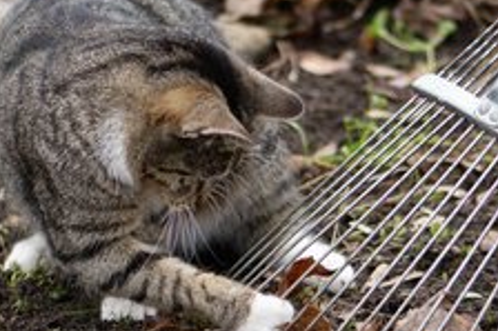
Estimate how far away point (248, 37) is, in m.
5.160
